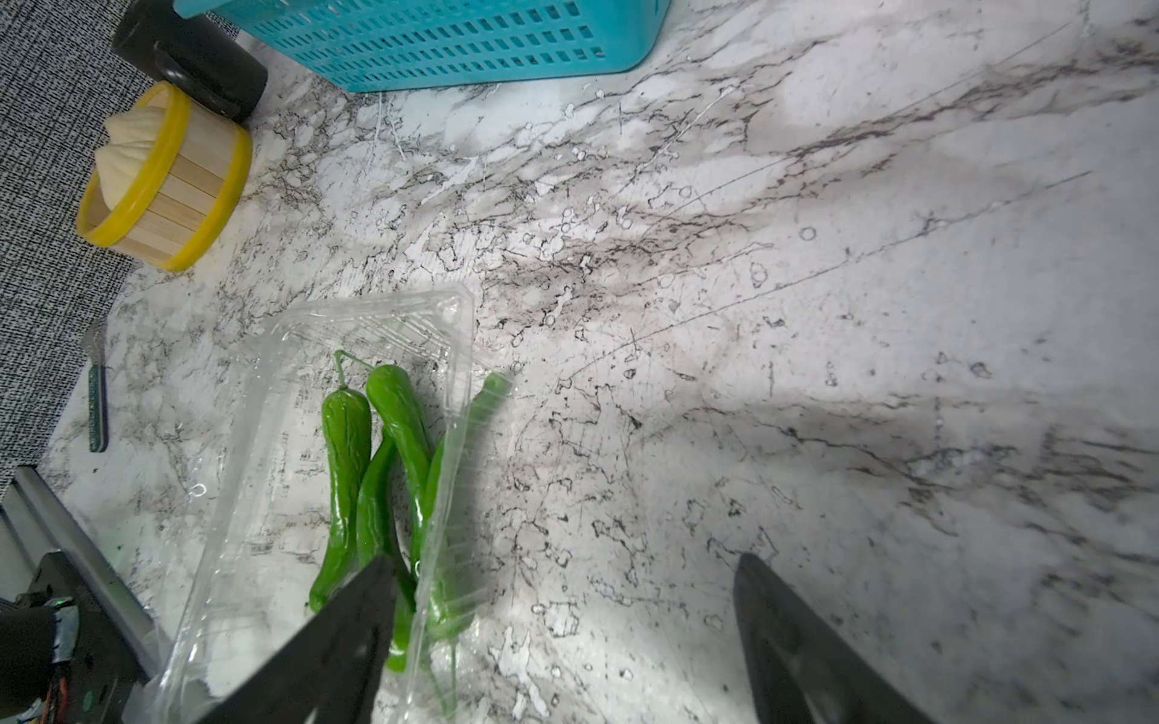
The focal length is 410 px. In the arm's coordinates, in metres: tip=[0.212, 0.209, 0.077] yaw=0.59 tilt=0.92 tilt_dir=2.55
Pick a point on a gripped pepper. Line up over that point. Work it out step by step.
Gripped pepper: at (344, 405)
Where the gripper would land: (644, 559)
Offset right in the picture ≈ -0.142 m
Offset up in the picture ≈ 0.060 m
Picture right, in the arm's axes = (cos(yaw), sin(yaw)) = (cos(0.59), sin(0.59)) = (0.831, 0.556)
Picture up, in the arm's axes = (-sin(yaw), cos(yaw)) = (-0.556, 0.831)
Move = offset right × picture right + offset up × picture up = -0.142 × (0.831, 0.556) + 0.060 × (-0.556, 0.831) = (-0.151, -0.029) m
Goal = tip + move = (0.212, 0.209) + (-0.151, -0.029) = (0.061, 0.180) m
Distance to move = √((-0.151)² + (-0.029)²) = 0.154 m
Lined up already (within 0.02 m)? 0.154 ≥ 0.02, so no
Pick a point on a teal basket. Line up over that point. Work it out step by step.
Teal basket: at (368, 43)
Where the gripper would land: (644, 559)
Offset right in the picture ≈ -0.148 m
Offset up in the picture ≈ 0.277 m
Picture right, in the arm's axes = (cos(yaw), sin(yaw)) = (cos(0.59), sin(0.59)) = (0.831, 0.556)
Picture up, in the arm's axes = (-sin(yaw), cos(yaw)) = (-0.556, 0.831)
Move = offset right × picture right + offset up × picture up = -0.148 × (0.831, 0.556) + 0.277 × (-0.556, 0.831) = (-0.277, 0.148) m
Goal = tip + move = (0.212, 0.209) + (-0.277, 0.148) = (-0.065, 0.357) m
Distance to move = √((-0.277)² + 0.148²) = 0.314 m
Lined up already (within 0.02 m)? 0.314 ≥ 0.02, so no
